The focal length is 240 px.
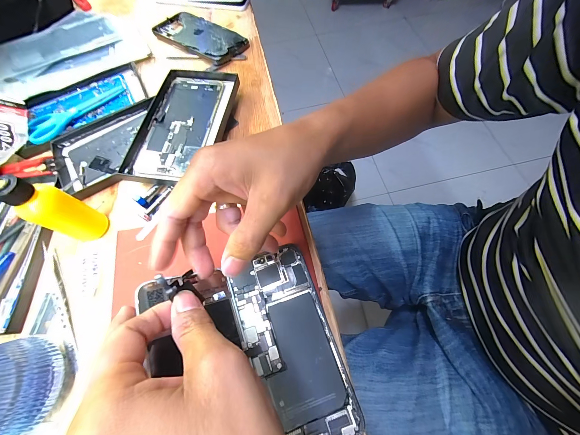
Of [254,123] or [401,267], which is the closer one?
[254,123]

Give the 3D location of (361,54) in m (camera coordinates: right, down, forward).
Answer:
(0.432, -0.982, 1.465)

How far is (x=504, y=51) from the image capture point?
0.704ft

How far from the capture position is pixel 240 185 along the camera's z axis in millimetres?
161

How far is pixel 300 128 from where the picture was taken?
177 mm

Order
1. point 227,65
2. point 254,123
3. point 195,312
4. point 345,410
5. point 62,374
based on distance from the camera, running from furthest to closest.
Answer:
point 227,65 > point 254,123 > point 62,374 > point 345,410 > point 195,312

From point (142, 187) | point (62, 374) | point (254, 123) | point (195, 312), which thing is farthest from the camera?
point (254, 123)

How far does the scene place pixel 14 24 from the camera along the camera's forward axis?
401 millimetres

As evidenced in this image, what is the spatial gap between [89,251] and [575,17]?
473 mm

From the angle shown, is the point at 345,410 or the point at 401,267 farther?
the point at 401,267

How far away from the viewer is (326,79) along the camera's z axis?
1.495m

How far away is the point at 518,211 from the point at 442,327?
0.569ft

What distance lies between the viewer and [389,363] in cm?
31.7

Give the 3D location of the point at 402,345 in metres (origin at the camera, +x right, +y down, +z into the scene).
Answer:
(0.160, 0.181, 0.344)

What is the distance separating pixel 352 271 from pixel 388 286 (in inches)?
2.49

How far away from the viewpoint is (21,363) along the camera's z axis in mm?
200

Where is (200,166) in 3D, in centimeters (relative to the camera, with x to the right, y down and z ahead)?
(-5.7, -3.2, 15.4)

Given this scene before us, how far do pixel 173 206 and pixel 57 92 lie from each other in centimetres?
35.8

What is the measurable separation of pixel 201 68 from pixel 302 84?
47.60 inches

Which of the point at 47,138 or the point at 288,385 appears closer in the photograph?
the point at 288,385

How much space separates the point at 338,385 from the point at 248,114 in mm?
323

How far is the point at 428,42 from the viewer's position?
1.472 metres

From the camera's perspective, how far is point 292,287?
8.87 inches
